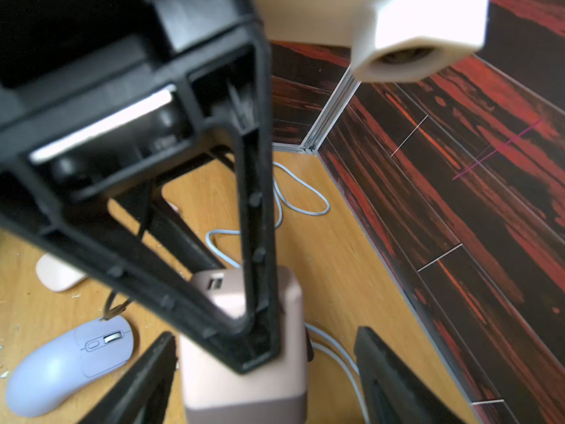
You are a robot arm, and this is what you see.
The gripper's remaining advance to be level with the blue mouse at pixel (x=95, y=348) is 11.0 cm.
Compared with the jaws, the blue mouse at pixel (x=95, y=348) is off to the left.
